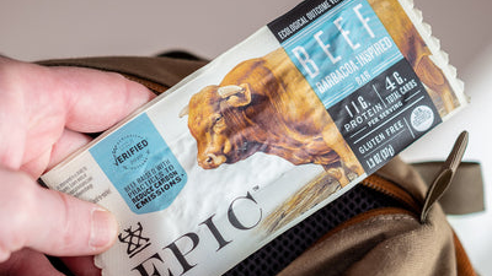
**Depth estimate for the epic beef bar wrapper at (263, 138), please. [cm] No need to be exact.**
34 cm

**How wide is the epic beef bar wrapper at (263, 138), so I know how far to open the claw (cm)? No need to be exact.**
7 cm

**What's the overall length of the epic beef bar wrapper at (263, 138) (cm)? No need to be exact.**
16 cm

